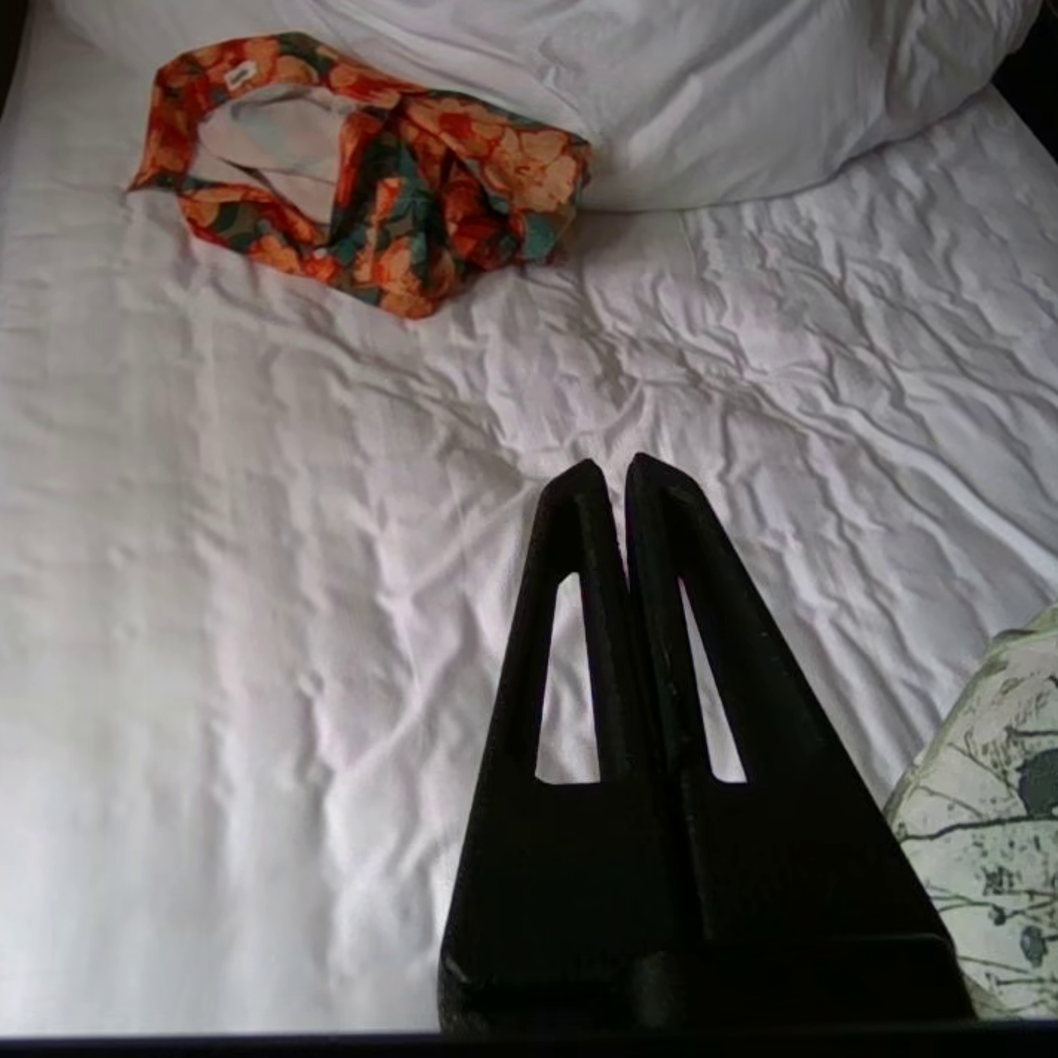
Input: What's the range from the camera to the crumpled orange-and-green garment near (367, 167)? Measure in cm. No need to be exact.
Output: 86 centimetres
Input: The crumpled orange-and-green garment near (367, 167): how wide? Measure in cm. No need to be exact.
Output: 20 centimetres
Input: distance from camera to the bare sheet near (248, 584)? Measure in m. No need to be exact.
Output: 0.71 metres
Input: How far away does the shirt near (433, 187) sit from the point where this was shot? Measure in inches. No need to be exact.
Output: 34 inches
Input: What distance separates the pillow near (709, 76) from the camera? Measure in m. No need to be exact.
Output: 0.91 metres
